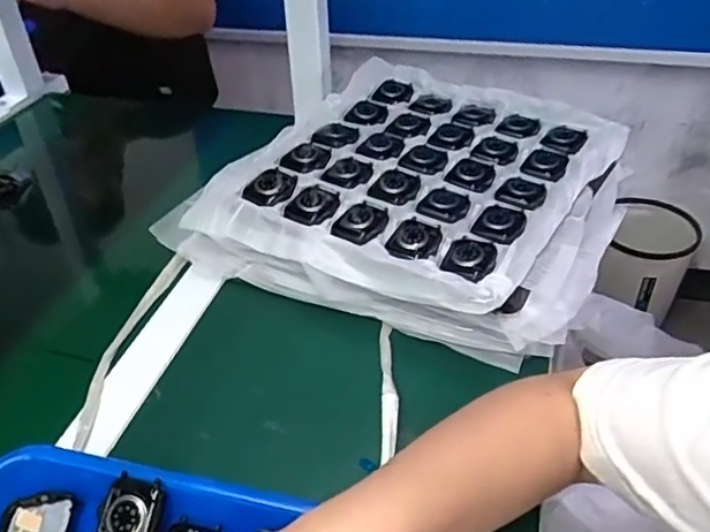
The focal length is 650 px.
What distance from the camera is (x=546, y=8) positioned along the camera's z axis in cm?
103.5

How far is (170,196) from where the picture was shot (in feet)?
4.34

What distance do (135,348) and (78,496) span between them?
14.2 cm

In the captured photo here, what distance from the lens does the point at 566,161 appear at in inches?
22.23

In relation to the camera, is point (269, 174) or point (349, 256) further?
point (269, 174)

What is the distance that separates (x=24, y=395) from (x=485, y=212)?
82.5cm

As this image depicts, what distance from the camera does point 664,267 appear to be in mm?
1171

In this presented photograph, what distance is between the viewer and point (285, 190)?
1.840 ft

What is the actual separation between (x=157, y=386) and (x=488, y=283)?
0.26 meters

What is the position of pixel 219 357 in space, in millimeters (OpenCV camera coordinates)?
(-107, 72, 516)

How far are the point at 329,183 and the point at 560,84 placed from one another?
64.6 cm

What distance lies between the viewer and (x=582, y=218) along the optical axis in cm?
54.0

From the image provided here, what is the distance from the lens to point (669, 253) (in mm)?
1162

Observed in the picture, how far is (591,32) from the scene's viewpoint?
1108mm

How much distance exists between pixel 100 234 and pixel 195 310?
79.6 cm

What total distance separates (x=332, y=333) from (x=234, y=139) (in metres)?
0.86

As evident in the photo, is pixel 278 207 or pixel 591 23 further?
pixel 591 23

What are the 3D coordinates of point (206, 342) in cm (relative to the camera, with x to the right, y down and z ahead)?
(-11.9, 6.2, 52.5)

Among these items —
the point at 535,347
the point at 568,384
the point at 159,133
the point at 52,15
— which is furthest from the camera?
the point at 159,133

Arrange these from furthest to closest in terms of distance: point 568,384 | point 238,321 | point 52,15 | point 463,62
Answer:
point 463,62 > point 52,15 > point 238,321 > point 568,384

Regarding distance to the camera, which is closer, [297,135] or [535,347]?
[535,347]

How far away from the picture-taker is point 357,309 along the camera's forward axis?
540 millimetres

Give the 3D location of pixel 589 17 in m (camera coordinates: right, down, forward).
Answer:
(0.377, -0.399, 1.054)
